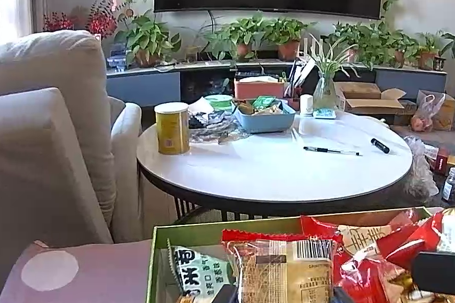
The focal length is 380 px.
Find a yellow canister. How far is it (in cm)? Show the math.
Pixel: (170, 116)
Endpoints: (171, 102), (172, 154)
Size in pixels = √((172 - 171)² + (154 - 102)²) = 52 px
Physical size ≈ 12.8 cm
Distance = focal length · physical size / size in pixels = 380 · 12.8 / 52 = 93.5 cm
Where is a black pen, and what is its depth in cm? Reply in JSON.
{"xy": [309, 148], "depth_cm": 96.6}
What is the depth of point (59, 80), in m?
0.445
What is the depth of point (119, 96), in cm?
208.8
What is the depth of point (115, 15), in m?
1.968
